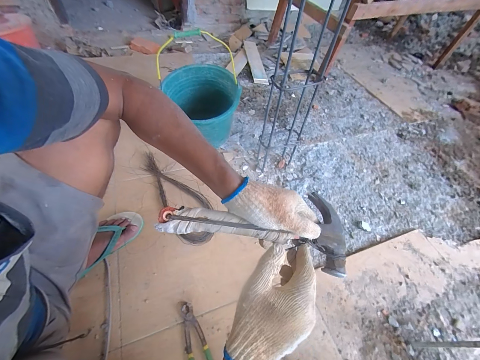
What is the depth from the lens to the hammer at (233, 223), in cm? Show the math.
Edge pixels: (161, 210), (345, 259)
Real size parallel to the image plane ~ 28.9 cm
Size in the image = sqrt((345 - 161)**2 + (259 - 210)**2) = 190 px
Focal length ~ 210 px
Depth = focal length * real size / size in the image = 210 * 28.9 / 190 = 31.9 cm
